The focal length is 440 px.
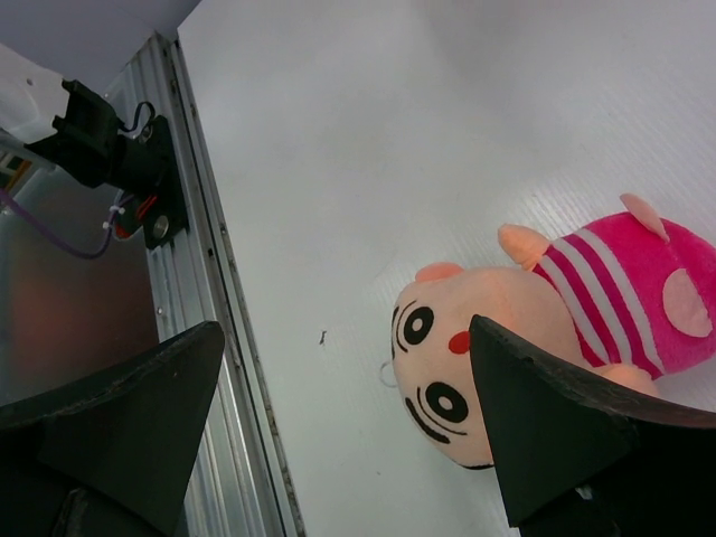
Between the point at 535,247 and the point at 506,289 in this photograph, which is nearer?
the point at 506,289

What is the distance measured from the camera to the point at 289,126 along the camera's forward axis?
1.533ft

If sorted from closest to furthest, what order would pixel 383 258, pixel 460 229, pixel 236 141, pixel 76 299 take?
pixel 460 229, pixel 383 258, pixel 236 141, pixel 76 299

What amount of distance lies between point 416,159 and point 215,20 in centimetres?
42.8

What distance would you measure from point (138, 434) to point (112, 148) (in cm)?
49.2

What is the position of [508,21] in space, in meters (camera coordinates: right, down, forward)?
(0.120, -0.202, 0.354)

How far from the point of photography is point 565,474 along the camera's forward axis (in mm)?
80

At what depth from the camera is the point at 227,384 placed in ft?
1.37

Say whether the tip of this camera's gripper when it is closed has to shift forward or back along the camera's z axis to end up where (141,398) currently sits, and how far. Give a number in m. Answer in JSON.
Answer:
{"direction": "back", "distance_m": 0.055}

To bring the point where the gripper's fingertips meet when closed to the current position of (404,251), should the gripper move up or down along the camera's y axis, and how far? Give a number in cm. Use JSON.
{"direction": "up", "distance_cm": 3.6}

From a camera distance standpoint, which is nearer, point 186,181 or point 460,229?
point 460,229

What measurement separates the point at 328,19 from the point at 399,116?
0.579ft

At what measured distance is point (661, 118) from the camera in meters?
0.28

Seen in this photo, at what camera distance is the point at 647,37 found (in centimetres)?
29.3

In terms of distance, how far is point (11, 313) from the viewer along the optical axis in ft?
2.39

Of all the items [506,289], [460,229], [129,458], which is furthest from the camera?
[460,229]

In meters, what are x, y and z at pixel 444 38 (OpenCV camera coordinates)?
(0.074, -0.204, 0.385)

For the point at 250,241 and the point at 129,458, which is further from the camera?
the point at 250,241

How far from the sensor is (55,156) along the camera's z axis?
1.500ft

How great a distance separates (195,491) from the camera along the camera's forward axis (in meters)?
0.40

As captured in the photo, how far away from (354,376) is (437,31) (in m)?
0.31

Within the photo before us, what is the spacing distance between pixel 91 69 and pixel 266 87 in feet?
1.33

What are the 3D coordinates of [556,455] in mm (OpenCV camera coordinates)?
(37, 35, 83)

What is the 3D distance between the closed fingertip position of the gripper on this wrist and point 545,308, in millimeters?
114

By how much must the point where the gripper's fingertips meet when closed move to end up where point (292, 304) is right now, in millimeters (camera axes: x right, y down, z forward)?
(-56, 11, 253)

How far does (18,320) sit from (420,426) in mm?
752

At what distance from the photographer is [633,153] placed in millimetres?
279
